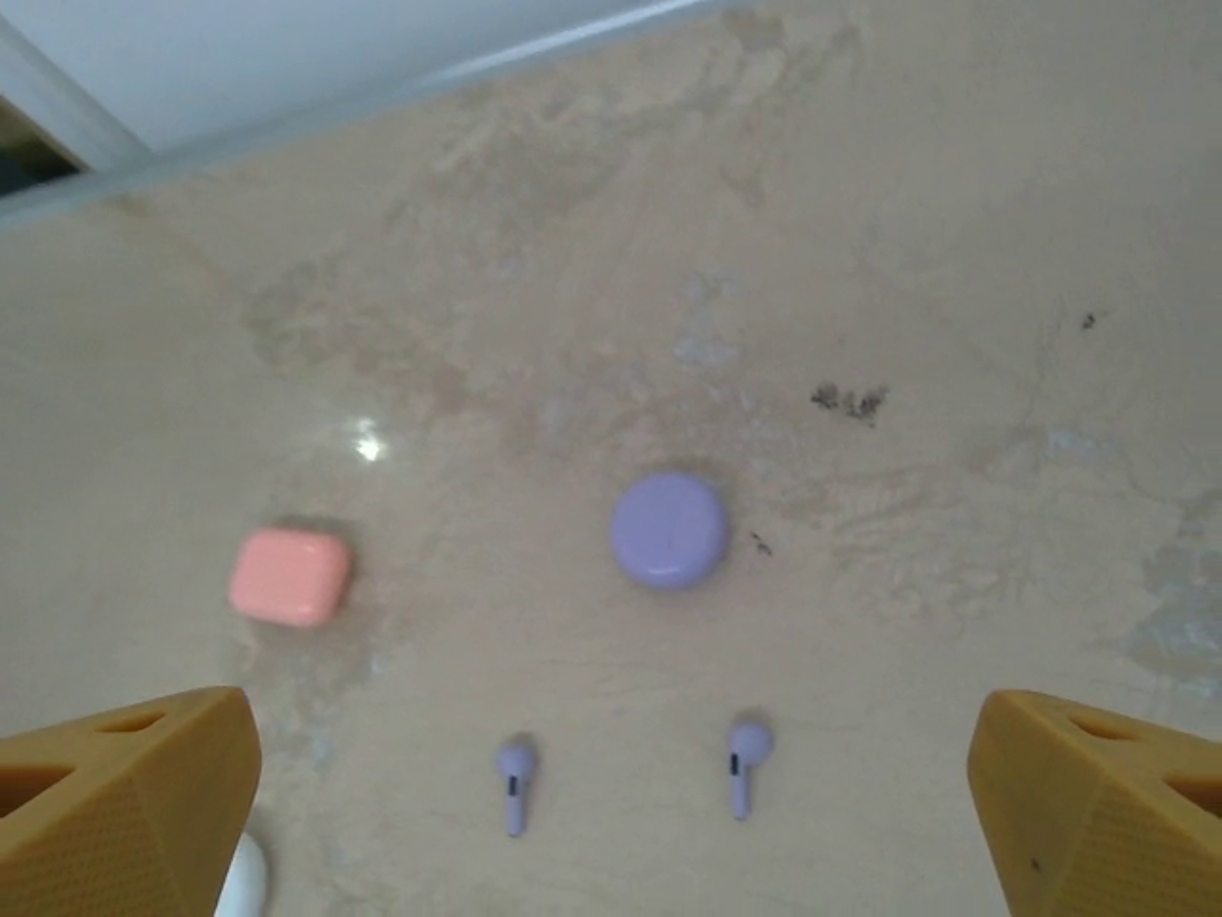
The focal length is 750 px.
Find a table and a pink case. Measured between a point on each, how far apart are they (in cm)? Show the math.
Table: at (860, 287), depth ~ 34.6 cm
Pink case: at (293, 575), depth ~ 35.2 cm
Gap in the image plane ~ 29.9 cm
Depth gap = 35.2 - 34.6 = 0.6 cm
Straight-line distance = sqrt(gap in the image plane**2 + depth gap**2) = sqrt(29.9**2 + 0.6**2) = 29.9 cm
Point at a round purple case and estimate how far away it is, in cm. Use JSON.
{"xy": [669, 530], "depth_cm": 30.6}
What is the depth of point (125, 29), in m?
0.551
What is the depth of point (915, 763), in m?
0.267
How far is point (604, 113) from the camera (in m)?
0.438
